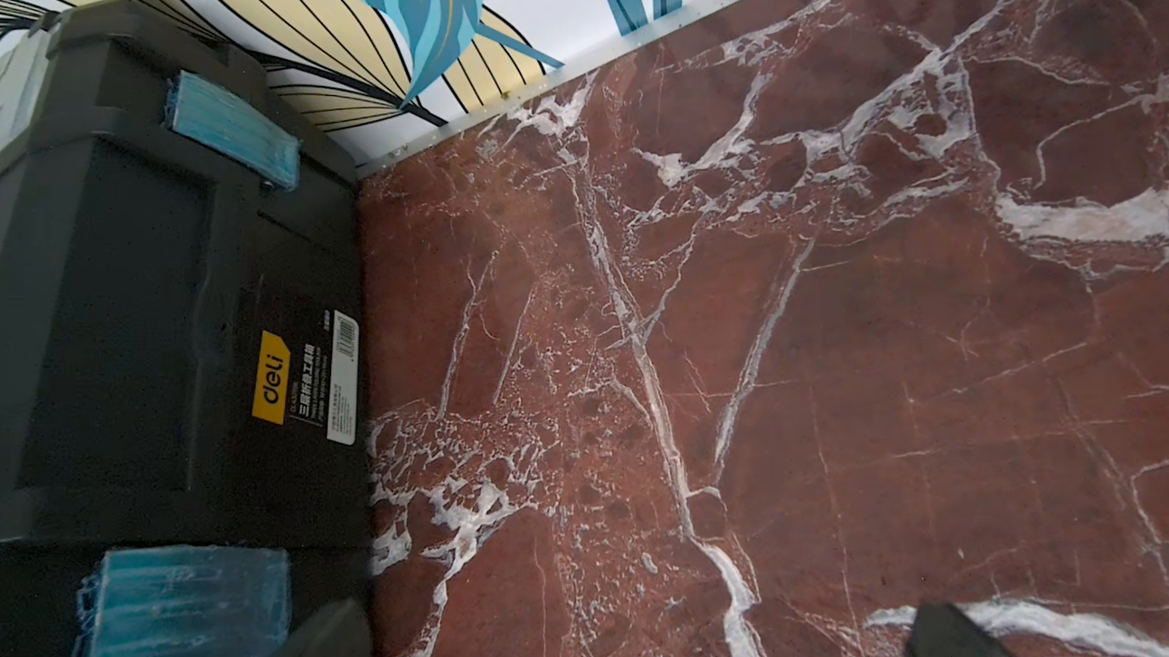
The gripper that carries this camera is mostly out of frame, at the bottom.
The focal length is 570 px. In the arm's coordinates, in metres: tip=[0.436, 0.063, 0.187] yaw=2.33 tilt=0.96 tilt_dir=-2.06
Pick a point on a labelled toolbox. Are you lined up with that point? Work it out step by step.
Labelled toolbox: at (100, 372)
Spot straight below the gripper: (807, 606)
Error right in the image ≈ -0.262 m
Error up in the image ≈ 0.081 m
Image right, in the arm's axes = (cos(yaw), sin(yaw)) = (cos(2.33), sin(2.33)) = (-0.688, 0.725)
Image up, in the arm's axes = (-sin(yaw), cos(yaw)) = (-0.725, -0.688)
Move = error right · image right + error up · image up = -0.262 · (-0.688, 0.725) + 0.081 · (-0.725, -0.688) = (0.122, -0.246) m
Goal = tip + move = (0.436, 0.063) + (0.122, -0.246) = (0.558, -0.183) m
Distance to move = √(0.122² + (-0.246)²) = 0.275 m
Lined up (within 0.02 m)? 0.275 ≥ 0.02, so no
